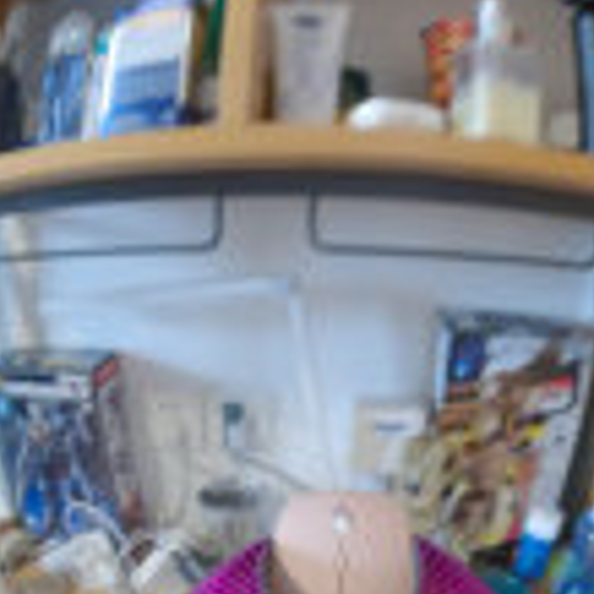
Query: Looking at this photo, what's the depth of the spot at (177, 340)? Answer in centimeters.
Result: 61.7 centimeters.
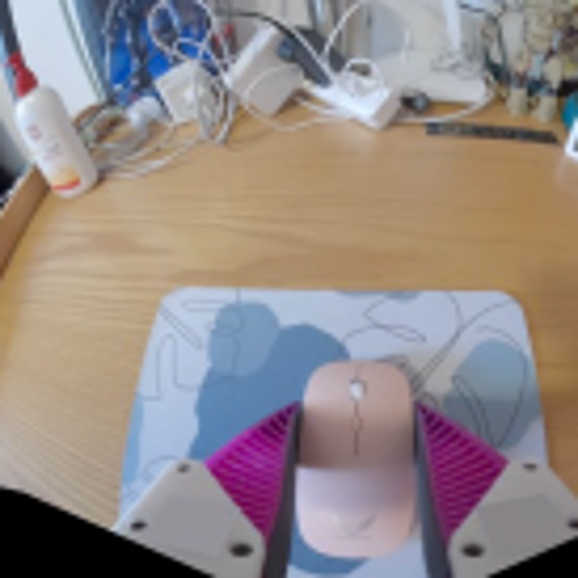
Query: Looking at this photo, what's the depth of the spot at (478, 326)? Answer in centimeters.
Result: 21.8 centimeters.
